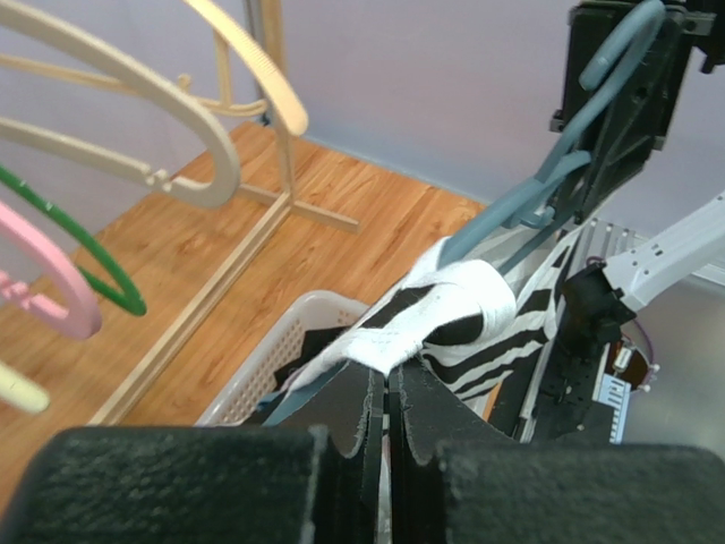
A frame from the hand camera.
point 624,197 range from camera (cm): 84.6
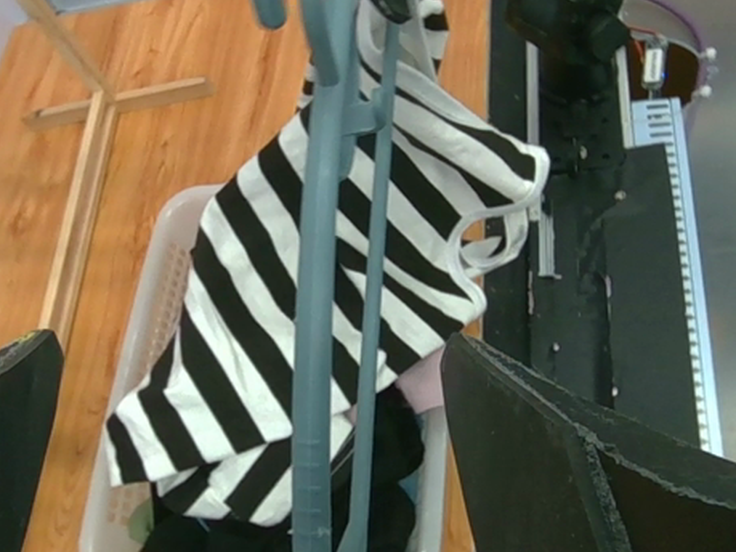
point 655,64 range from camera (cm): 68.7
